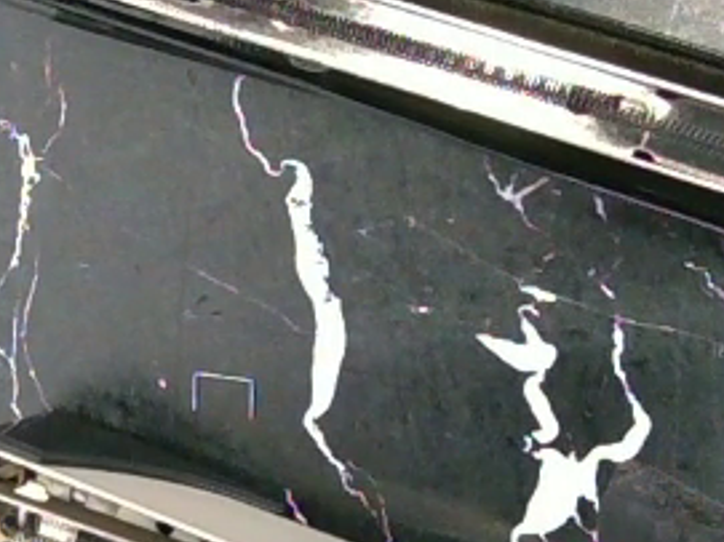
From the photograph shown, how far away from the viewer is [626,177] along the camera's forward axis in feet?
0.568

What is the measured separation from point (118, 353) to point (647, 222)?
0.105 meters

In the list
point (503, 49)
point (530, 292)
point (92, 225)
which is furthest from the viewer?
point (92, 225)

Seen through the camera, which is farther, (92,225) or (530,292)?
(92,225)

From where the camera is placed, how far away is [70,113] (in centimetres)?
22.5

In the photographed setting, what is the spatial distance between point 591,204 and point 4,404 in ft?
0.420

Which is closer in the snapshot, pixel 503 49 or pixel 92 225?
pixel 503 49

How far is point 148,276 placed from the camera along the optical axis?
22.5cm

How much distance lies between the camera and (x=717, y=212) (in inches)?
6.65

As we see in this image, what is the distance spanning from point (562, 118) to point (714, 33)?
0.108 ft

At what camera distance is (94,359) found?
0.760 ft

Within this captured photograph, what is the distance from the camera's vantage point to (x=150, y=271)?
0.225 m

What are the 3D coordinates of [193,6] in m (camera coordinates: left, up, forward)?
(0.028, 0.043, 0.189)

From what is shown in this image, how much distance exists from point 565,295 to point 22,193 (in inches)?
4.30

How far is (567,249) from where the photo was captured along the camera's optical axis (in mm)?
201

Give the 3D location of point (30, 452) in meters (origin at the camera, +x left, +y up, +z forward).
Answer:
(0.064, -0.035, 0.216)

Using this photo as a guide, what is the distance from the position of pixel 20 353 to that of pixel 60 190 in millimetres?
36

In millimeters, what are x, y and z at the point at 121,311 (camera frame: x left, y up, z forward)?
(48, -8, 228)

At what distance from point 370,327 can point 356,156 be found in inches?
1.23

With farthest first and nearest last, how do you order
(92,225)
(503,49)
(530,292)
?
(92,225) → (530,292) → (503,49)

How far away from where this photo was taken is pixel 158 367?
227 mm

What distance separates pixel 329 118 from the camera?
21.0cm

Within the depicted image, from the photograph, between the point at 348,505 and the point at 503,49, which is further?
the point at 348,505
